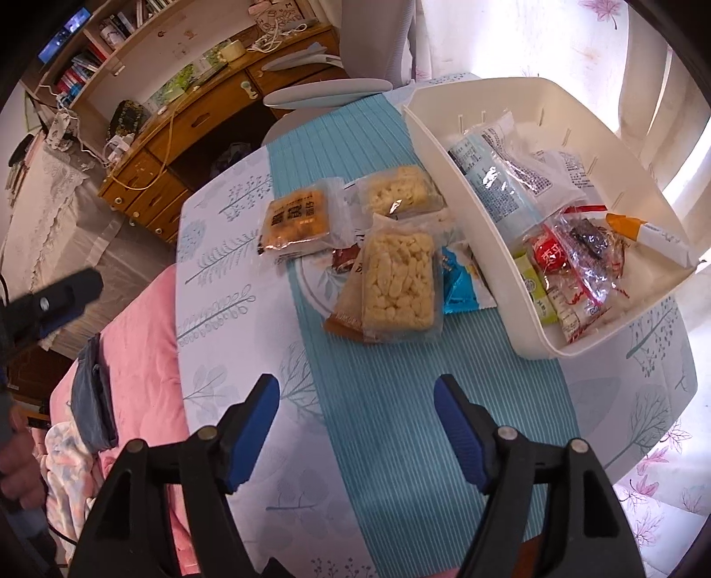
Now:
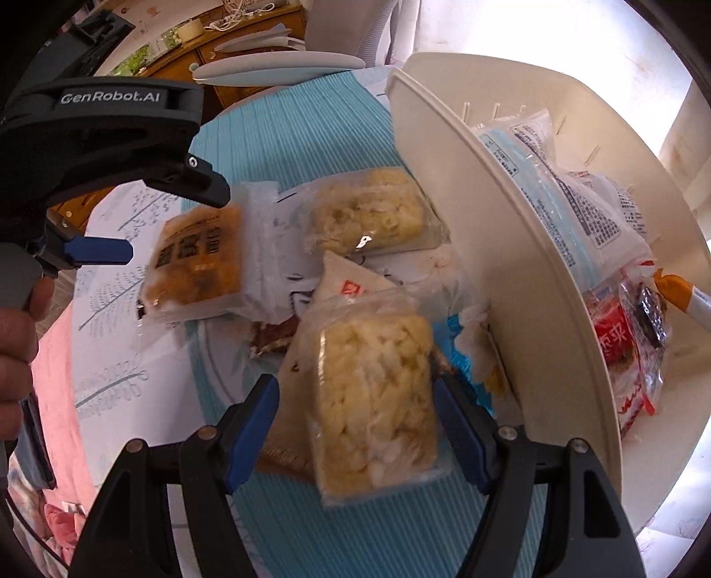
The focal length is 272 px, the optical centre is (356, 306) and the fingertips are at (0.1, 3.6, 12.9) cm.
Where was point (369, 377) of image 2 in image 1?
[391, 258]
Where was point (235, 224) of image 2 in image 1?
[321, 200]
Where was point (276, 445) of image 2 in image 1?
[345, 313]
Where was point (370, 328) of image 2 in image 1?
[393, 236]
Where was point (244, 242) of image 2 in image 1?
[328, 208]
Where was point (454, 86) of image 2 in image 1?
[448, 106]
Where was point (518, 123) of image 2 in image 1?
[486, 126]
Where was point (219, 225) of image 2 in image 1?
[312, 200]
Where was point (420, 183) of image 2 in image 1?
[428, 172]
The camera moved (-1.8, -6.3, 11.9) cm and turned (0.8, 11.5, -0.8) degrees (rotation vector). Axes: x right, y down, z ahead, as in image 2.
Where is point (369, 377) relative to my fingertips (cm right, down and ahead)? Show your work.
In image 1: (391, 258)
Lens distortion: small
Corrected for the turn = (391, 258) rotated by (-0.8, -11.5, 0.8) degrees = (337, 262)
Shift in y = 262 − 377 = -115 px
Pixels from centre = 262 − 306 = -44 px
Depth = (focal length × move down − pixels from centre × move ahead) ÷ shift = (272 × (-6.3) − (-44) × 11.9) ÷ (-115) = (-1713.6 − (-523.6)) ÷ (-115) = -1190 ÷ (-115) = 10.3 cm
Right of the camera = (x − centre x) × depth ÷ focal length = (369 − 356) × 10.3 ÷ 272 = 0.5 cm
Down from the camera = (y − centre y) × depth ÷ focal length = (377 − 306) × 10.3 ÷ 272 = 2.7 cm
From the fingertips = (right, down, depth) − fingertips = (0.5, 2.7, 10.3) − (0.1, 3.6, 12.9) = (0.4, -0.9, -2.6) cm
Between the fingers? maybe
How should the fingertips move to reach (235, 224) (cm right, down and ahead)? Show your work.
In image 1: (321, 200)
Lens distortion: too large to triangulate
Estimated depth ≈ 14.7 cm
Right of the camera ≈ -7.3 cm
Down from the camera ≈ -4.9 cm
From the fingertips = (right, down, depth) − fingertips = (-7.3, -4.9, 14.7) − (0.1, 3.6, 12.9) = (-7.4, -8.5, 1.8) cm
Between the fingers? no
